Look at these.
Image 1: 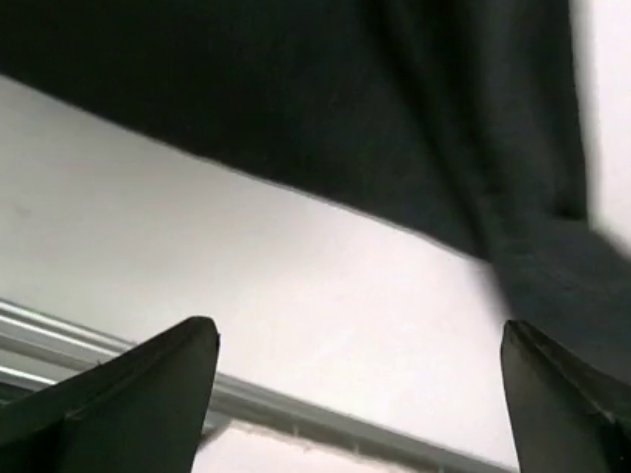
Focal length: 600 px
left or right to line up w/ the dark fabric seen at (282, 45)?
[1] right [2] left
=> [2]
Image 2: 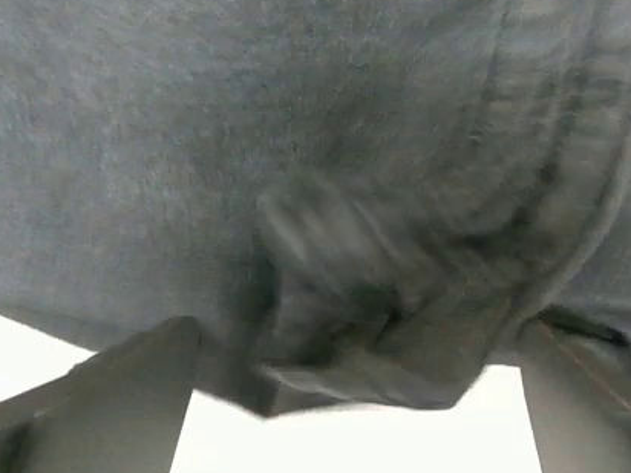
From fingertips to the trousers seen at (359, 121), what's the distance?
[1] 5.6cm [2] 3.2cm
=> [1]
